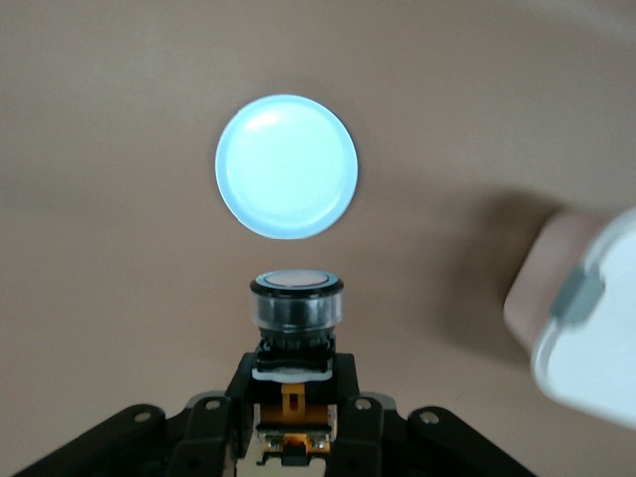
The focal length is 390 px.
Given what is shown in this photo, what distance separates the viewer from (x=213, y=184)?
0.53 metres

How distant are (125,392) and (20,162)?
0.37m

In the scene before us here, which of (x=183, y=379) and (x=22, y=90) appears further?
(x=183, y=379)

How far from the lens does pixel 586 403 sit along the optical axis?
45.0cm

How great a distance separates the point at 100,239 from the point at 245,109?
0.28 metres

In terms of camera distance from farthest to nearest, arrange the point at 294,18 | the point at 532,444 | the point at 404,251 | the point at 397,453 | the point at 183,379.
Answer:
the point at 532,444, the point at 183,379, the point at 404,251, the point at 294,18, the point at 397,453

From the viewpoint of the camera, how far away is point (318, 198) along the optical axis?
528 millimetres

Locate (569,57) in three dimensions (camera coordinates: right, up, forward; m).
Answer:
(0.321, 0.239, 0.492)

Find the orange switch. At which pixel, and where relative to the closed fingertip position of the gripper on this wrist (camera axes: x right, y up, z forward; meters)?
(295,308), offset (0.001, 0.039, -0.030)

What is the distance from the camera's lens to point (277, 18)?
1.550 feet

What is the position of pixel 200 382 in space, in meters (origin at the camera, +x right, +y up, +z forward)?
(-0.191, -0.220, 0.606)

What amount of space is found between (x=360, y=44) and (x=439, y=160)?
18.3cm

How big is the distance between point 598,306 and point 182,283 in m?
0.53

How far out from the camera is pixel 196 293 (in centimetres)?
56.7

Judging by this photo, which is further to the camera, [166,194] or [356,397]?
[166,194]

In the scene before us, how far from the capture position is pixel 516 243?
55.7 cm

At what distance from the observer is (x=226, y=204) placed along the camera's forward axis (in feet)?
1.75

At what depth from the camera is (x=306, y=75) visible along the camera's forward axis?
491mm
